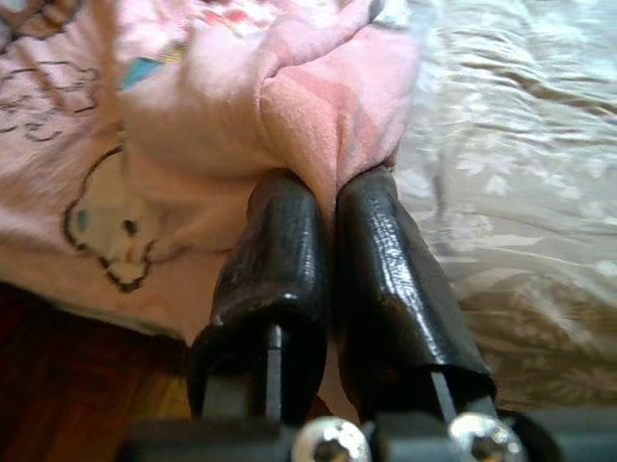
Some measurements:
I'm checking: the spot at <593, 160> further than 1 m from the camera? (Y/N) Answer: N.
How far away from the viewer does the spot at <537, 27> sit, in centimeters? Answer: Roughly 56.3 cm from the viewpoint.
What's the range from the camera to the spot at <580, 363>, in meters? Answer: 0.359 m, roughly.
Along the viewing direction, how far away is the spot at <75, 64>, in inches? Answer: I'd estimate 15.0 in.
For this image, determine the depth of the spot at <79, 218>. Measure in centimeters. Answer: Depth: 35.0 cm.
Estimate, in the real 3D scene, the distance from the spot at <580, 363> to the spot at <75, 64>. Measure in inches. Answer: Estimated: 22.5 in.
